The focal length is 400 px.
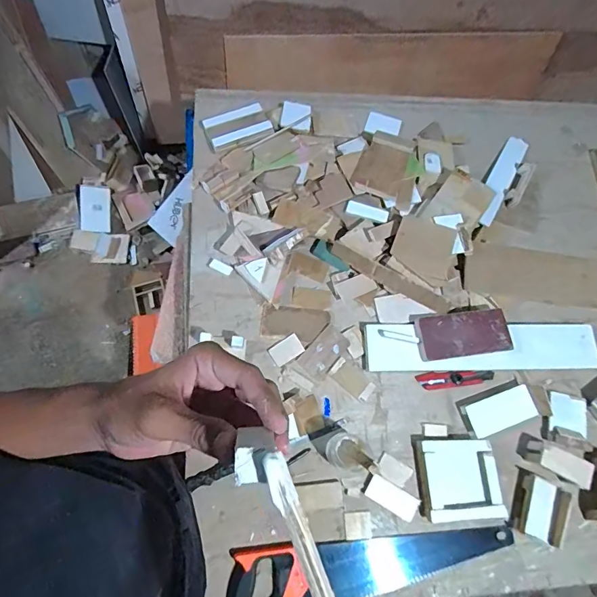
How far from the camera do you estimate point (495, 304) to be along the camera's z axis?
87.4 cm

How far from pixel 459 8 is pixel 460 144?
640 mm

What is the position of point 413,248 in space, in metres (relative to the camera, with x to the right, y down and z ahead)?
(0.245, -0.107, 0.852)

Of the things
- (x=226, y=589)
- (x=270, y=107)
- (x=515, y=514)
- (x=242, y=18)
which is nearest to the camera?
(x=226, y=589)

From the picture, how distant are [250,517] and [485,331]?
58.5cm

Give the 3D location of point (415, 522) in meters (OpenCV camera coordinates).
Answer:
(0.212, 0.407, 0.730)

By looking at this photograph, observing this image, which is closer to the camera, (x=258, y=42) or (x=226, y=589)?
(x=226, y=589)

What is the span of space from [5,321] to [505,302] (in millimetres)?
1630

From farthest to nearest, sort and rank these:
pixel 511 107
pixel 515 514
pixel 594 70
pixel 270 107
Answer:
pixel 594 70 > pixel 511 107 > pixel 270 107 > pixel 515 514

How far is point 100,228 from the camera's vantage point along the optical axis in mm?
1549

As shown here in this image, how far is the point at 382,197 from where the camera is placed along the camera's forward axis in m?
0.914

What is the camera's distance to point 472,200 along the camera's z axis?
896 mm

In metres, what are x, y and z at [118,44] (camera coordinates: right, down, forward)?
(-0.595, -0.839, 1.324)

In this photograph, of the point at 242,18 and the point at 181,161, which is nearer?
the point at 242,18

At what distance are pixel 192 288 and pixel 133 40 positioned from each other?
3.242ft

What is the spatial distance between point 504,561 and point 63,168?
179.3 cm

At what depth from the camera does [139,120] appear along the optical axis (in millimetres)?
1557

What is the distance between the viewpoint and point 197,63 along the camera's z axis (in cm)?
129.7

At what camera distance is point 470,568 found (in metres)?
0.717

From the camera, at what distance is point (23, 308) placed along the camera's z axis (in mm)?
1479

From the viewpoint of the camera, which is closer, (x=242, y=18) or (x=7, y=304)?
(x=242, y=18)

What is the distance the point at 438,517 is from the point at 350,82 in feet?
4.424

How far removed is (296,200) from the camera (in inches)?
35.69
